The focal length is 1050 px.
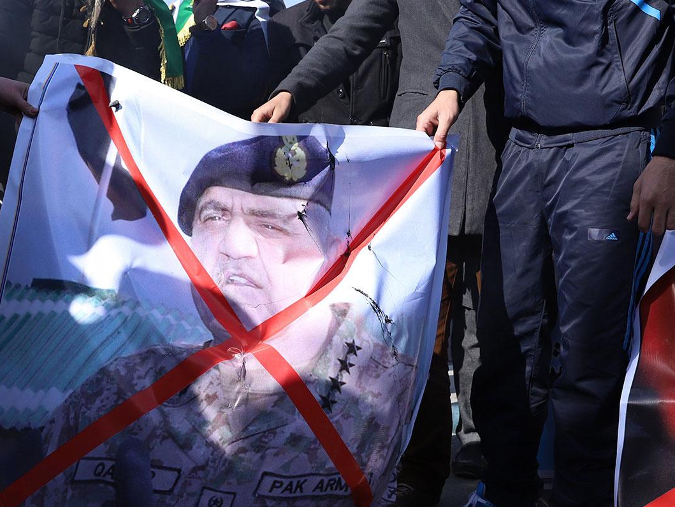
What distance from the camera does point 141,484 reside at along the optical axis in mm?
2280

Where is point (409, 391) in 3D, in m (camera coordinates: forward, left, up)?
(2.65, -0.18, -0.34)

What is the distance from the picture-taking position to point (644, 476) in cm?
268

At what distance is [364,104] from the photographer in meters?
4.11

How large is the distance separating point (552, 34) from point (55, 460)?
5.32 ft

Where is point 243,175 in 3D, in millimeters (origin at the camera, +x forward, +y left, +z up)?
(2626, 237, 195)

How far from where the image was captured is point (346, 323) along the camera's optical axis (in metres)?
2.56

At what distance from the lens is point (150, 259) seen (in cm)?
243

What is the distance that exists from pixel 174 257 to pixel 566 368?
3.46 feet

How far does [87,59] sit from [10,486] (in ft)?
3.54

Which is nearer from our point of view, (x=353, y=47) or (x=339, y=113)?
(x=353, y=47)

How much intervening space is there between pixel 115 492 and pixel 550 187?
1343 millimetres

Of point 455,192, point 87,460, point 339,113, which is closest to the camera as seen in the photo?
point 87,460

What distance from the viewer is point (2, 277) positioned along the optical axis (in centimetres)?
239

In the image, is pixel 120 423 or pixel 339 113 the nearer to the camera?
pixel 120 423

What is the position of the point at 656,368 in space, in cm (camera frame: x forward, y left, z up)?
(269, -78, -28)

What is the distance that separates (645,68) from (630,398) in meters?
0.81

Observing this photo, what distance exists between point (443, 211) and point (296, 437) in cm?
80

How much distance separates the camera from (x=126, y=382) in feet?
7.54

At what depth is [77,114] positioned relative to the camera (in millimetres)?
2556

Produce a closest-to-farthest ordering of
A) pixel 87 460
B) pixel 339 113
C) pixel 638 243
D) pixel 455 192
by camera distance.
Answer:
pixel 87 460
pixel 638 243
pixel 455 192
pixel 339 113

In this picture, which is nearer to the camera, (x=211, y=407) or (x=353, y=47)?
(x=211, y=407)

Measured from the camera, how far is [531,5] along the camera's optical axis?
2.80 meters
